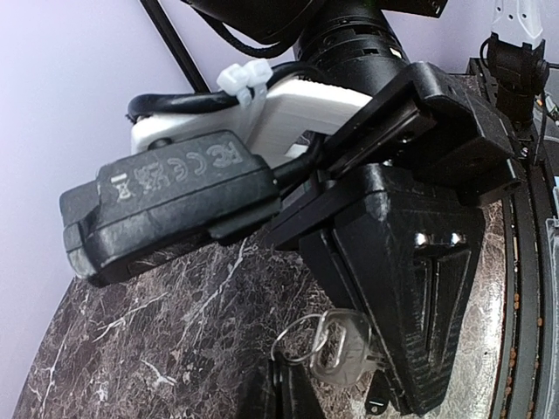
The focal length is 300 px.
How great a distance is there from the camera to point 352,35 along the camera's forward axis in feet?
0.368

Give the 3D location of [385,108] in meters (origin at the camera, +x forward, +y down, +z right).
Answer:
(0.078, -0.029, 0.032)

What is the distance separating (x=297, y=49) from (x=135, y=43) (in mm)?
701

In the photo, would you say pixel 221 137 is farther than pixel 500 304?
No

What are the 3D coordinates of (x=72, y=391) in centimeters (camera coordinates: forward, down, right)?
(34.9, 29.4, -32.6)

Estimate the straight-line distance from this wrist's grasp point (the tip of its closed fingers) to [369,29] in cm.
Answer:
14.4

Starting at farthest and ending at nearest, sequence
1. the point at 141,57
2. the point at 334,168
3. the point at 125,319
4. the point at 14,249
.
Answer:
the point at 141,57 > the point at 14,249 > the point at 125,319 > the point at 334,168

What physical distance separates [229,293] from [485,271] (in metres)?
0.305

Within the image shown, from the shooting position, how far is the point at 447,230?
0.293 ft

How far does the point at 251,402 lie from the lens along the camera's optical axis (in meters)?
0.066

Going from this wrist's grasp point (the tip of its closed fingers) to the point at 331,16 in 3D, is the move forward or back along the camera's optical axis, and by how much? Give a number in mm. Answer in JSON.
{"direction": "forward", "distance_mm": 26}

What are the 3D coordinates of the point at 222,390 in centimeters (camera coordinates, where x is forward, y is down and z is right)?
(29.1, 20.1, -5.6)

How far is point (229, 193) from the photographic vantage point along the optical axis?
66 millimetres

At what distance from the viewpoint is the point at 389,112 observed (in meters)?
0.079

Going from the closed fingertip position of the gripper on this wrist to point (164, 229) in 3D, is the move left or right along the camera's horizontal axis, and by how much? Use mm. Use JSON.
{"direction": "left", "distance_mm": 24}

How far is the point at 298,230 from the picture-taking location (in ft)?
0.370

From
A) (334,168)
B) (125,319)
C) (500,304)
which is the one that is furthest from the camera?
(125,319)

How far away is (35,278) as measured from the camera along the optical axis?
0.467 m

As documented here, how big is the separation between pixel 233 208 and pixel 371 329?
0.061 metres

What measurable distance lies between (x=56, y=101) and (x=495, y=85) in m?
0.851

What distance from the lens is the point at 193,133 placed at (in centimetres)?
7.2

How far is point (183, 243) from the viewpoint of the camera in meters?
0.065

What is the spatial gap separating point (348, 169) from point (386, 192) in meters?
0.023

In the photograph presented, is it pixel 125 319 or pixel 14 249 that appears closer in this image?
pixel 125 319

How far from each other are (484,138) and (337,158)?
0.050 metres

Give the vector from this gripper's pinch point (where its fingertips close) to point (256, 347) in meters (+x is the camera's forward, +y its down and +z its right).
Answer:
(0.219, 0.099, -0.021)
